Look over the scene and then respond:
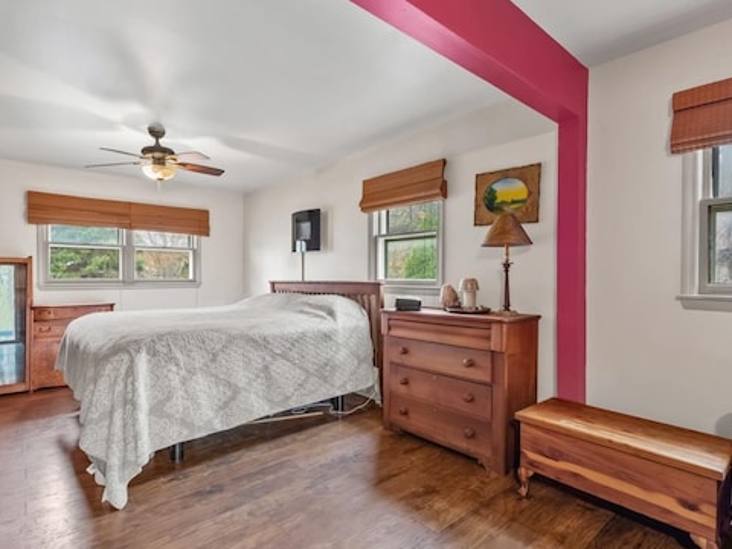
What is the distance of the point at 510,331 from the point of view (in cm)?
233

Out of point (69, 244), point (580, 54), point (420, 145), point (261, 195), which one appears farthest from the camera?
point (261, 195)

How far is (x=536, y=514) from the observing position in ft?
6.46

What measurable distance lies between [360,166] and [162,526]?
3198 mm

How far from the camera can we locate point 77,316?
429cm

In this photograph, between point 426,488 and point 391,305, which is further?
point 391,305

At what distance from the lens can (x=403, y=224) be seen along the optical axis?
369 cm

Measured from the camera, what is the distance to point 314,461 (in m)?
2.53

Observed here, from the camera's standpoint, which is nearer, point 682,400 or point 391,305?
point 682,400

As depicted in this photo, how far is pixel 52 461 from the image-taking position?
2.49 meters

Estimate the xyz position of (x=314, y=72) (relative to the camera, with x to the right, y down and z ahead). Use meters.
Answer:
(-0.30, -1.20, 2.42)

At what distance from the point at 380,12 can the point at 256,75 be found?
1273 mm

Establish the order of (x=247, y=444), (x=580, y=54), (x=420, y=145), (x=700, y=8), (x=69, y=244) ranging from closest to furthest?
(x=700, y=8) < (x=580, y=54) < (x=247, y=444) < (x=420, y=145) < (x=69, y=244)

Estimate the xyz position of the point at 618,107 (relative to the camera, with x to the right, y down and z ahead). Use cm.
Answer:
(140, -93, 227)

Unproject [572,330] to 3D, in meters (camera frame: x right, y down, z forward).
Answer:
(1.21, 0.33, 2.39)

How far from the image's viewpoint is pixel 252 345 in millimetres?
2771

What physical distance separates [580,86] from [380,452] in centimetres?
252

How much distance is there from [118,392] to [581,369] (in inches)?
102

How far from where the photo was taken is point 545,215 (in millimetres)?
2617

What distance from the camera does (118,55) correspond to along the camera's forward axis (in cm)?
219

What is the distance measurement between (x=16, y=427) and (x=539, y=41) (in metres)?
4.28

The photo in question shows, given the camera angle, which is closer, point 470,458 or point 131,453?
point 131,453

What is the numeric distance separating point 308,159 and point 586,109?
2.65 m
